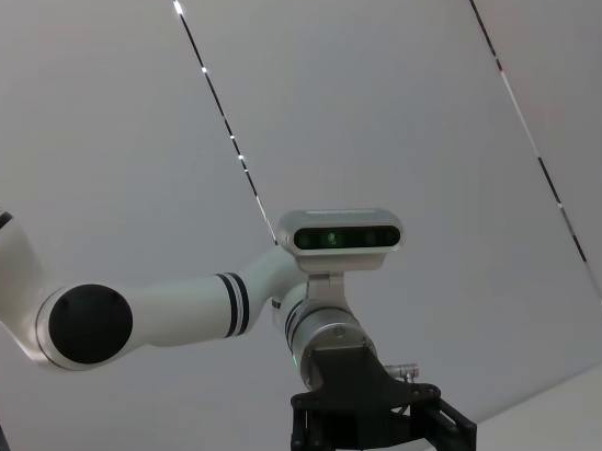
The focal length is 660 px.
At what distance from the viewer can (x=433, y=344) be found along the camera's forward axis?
939mm

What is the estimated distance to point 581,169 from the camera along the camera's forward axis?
89.4 cm

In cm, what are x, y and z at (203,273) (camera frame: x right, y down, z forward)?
(-13.4, 6.6, 91.9)

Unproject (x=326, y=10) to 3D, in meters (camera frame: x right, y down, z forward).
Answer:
(0.037, -0.315, 0.971)

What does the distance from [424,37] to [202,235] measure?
17.26 inches

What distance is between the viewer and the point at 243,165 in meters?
0.941

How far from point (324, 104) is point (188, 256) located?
0.956 ft

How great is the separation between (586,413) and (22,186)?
2.526ft

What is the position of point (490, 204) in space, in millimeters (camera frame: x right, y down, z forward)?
(278, -31, 965)

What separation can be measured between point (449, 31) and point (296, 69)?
0.237m

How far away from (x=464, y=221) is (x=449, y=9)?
12.58 inches

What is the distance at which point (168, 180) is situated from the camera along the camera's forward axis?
924mm

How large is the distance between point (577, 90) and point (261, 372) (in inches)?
22.15

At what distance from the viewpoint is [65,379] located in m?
0.892

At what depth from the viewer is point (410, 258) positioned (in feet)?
3.115

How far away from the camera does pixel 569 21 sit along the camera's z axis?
82.4cm

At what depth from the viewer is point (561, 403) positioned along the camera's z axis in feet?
2.811

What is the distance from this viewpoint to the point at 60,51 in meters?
0.922
